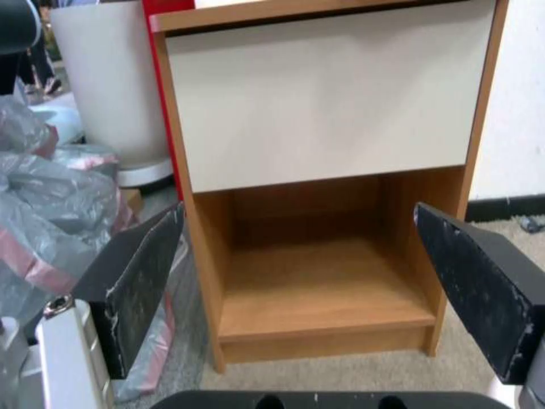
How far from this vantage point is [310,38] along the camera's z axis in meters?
0.302

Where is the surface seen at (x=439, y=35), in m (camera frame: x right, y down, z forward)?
(0.183, -0.139, 0.302)

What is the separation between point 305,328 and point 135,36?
0.796 metres

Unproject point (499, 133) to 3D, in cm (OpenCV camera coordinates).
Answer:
(56.7, -13.3, 68.9)

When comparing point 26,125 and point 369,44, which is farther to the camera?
point 26,125

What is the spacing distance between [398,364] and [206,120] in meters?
0.439

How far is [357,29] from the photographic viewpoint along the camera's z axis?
299 mm

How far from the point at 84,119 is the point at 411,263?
1.011 metres

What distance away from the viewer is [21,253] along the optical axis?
0.401 meters

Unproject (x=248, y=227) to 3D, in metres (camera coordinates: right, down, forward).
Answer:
(-0.063, 0.044, 0.708)

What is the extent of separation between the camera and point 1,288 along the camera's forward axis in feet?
1.404

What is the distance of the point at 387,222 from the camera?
0.653 metres

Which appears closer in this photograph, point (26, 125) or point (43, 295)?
point (43, 295)

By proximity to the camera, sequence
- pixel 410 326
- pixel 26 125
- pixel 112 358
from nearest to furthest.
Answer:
pixel 112 358 → pixel 410 326 → pixel 26 125

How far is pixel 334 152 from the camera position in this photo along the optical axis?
353 millimetres

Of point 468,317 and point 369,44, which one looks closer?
point 468,317

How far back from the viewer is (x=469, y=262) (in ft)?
0.290

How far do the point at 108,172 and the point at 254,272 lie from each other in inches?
23.33

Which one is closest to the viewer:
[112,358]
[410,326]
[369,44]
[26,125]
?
[112,358]

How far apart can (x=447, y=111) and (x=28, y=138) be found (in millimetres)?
916

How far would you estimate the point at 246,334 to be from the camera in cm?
46.9

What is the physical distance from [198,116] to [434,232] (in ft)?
0.935

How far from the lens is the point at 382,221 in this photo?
0.669m
